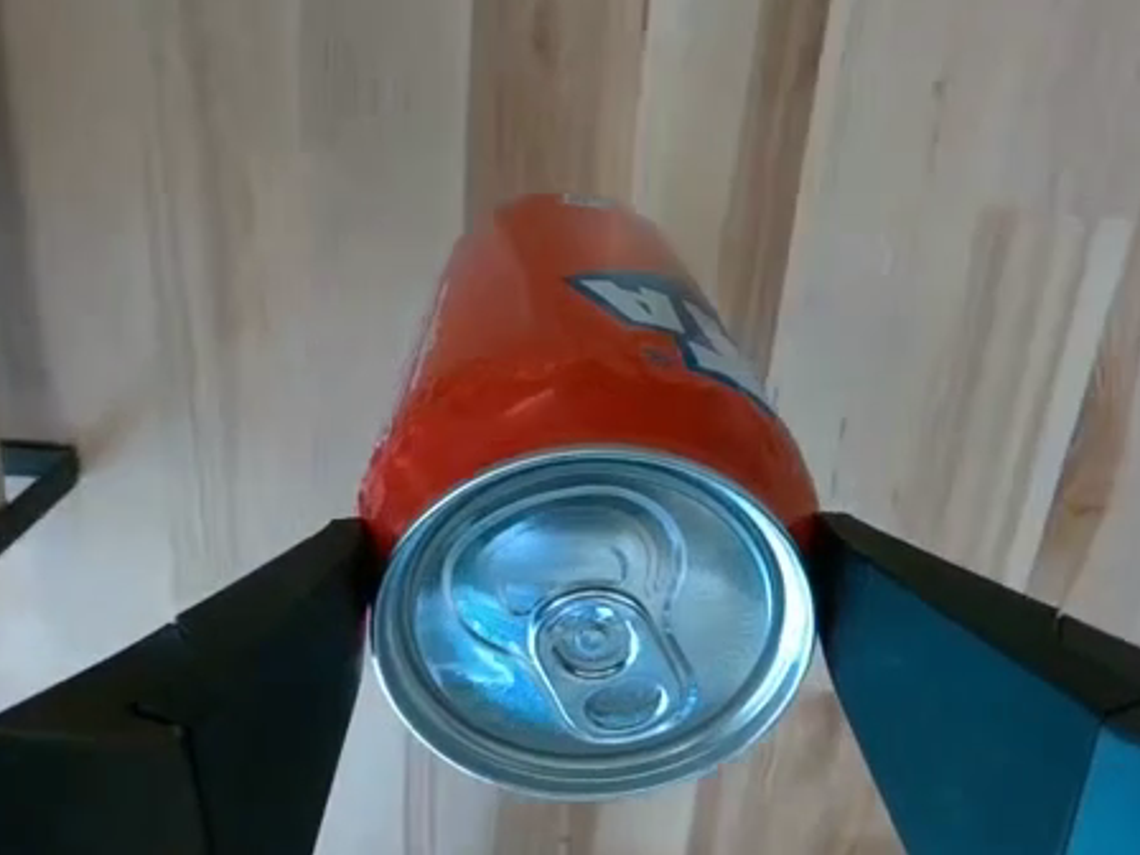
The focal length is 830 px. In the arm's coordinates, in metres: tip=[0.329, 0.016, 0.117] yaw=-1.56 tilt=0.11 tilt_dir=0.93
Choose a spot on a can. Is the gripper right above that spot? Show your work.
Can: pixel (591, 500)
Going straight down, the gripper lands at: (595, 559)
Offset right in the picture ≈ -0.001 m
Offset up in the picture ≈ 0.013 m
Picture right, in the arm's axes = (cos(yaw), sin(yaw)) = (cos(-1.56), sin(-1.56)) = (0.011, -1.000)
Picture up, in the arm's axes = (-sin(yaw), cos(yaw)) = (1.000, 0.011)
Move = offset right * picture right + offset up * picture up = -0.001 * (0.011, -1.000) + 0.013 * (1.000, 0.011) = (0.013, 0.001) m
Target = tip + move = (0.329, 0.016) + (0.013, 0.001) = (0.342, 0.017) m
Length of the move = sqrt(0.013^2 + 0.001^2) = 0.013 m
Lined up (within 0.02 m)? 0.013 < 0.02, so yes
